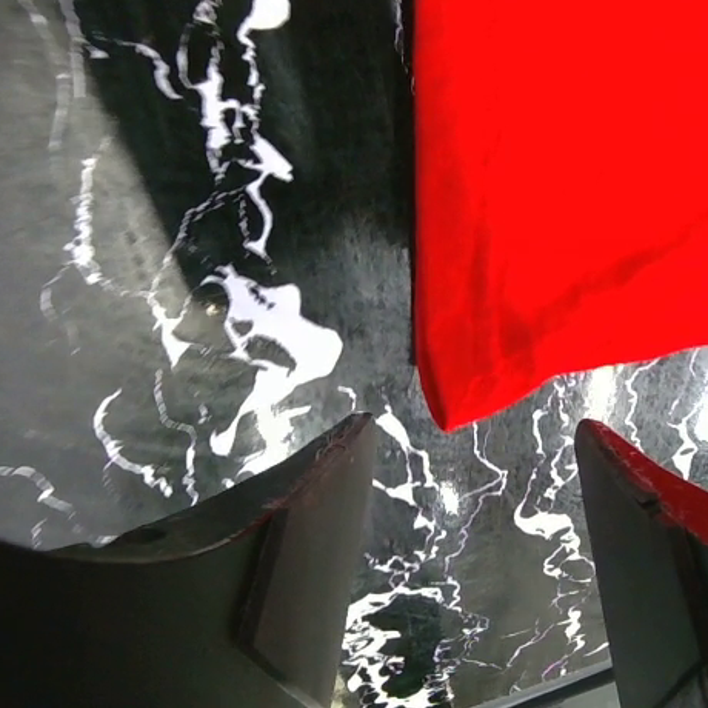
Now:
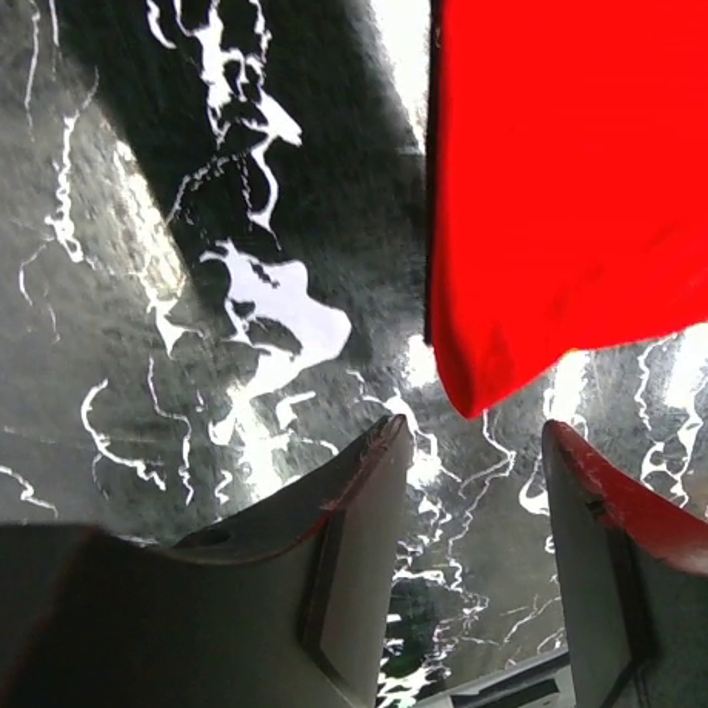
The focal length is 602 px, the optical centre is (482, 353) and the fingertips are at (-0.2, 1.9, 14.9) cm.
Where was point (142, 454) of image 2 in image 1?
[150, 461]
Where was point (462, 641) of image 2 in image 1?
[464, 662]
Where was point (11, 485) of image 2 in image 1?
[29, 488]
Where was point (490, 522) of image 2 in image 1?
[485, 541]
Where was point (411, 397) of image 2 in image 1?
[402, 415]
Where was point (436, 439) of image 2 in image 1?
[428, 456]
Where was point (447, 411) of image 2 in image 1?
[434, 427]
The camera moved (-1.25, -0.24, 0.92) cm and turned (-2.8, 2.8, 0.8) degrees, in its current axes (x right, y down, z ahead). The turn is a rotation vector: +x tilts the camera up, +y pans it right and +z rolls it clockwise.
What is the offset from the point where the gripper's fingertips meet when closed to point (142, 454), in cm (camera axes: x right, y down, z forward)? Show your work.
In image 1: (150, 461)
Lens distortion: small
With the camera's turn undone = (150, 461) rotated by (2.8, -2.8, -0.8) degrees = (115, 438)
Shift in x = 115 − 142 = -27 px
Pixels from centre = 115 − 482 = -367 px
Depth = (focal length × move right − pixels from centre × move ahead) ÷ shift = (602 × (-1.25) − (-367) × 0.92) ÷ (-27) = (-752.5 − (-337.64)) ÷ (-27) = -414.86 ÷ (-27) = 15.4 cm
Right of the camera = (x − centre x) × depth ÷ focal length = (142 − 482) × 15.4 ÷ 602 = -8.7 cm
Down from the camera = (y − centre y) × depth ÷ focal length = (454 − 353) × 15.4 ÷ 602 = 2.6 cm
Offset = (right, down, depth) − fingertips = (-8.7, 2.6, 15.4) − (-0.2, 1.9, 14.9) = (-8.5, 0.7, 0.5) cm
Between the fingers? no
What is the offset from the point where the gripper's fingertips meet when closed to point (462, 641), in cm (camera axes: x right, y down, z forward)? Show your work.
In image 1: (464, 662)
Lens distortion: small
With the camera's turn undone = (464, 662) rotated by (2.8, -2.8, -0.8) degrees = (439, 627)
Shift in x = 439 − 462 = -23 px
Pixels from centre = 439 − 482 = -43 px
Depth = (focal length × move right − pixels from centre × move ahead) ÷ shift = (602 × (-1.25) − (-43) × 0.92) ÷ (-23) = (-752.5 − (-39.56)) ÷ (-23) = -712.94 ÷ (-23) = 31.0 cm
Right of the camera = (x − centre x) × depth ÷ focal length = (462 − 482) × 31.0 ÷ 602 = -1.0 cm
Down from the camera = (y − centre y) × depth ÷ focal length = (641 − 353) × 31.0 ÷ 602 = 14.8 cm
Offset = (right, down, depth) − fingertips = (-1.0, 14.8, 31.0) − (-0.2, 1.9, 14.9) = (-0.8, 12.9, 16.1) cm
Between the fingers? no
